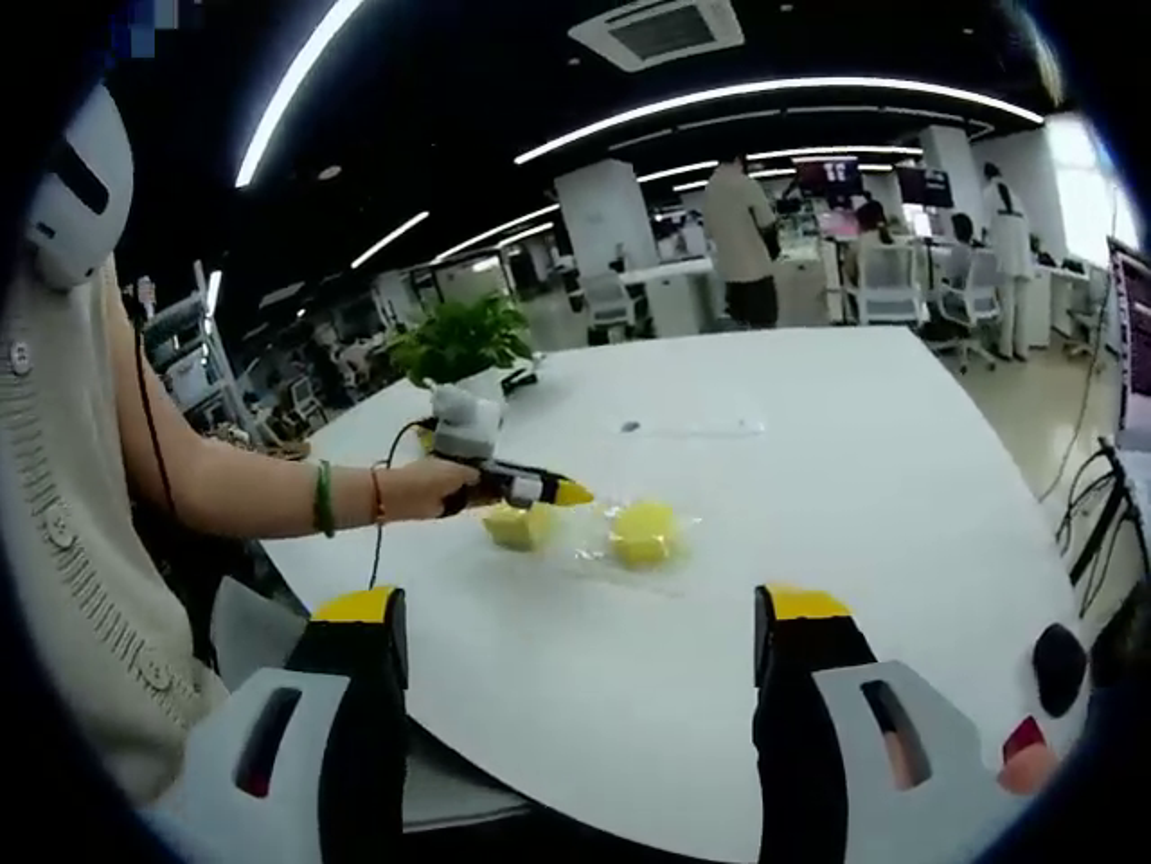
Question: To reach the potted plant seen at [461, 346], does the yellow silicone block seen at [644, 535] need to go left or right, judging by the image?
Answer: left

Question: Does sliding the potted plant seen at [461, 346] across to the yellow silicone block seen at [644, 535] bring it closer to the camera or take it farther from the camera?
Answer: closer

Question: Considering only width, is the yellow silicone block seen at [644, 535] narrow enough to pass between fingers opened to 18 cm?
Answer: Yes

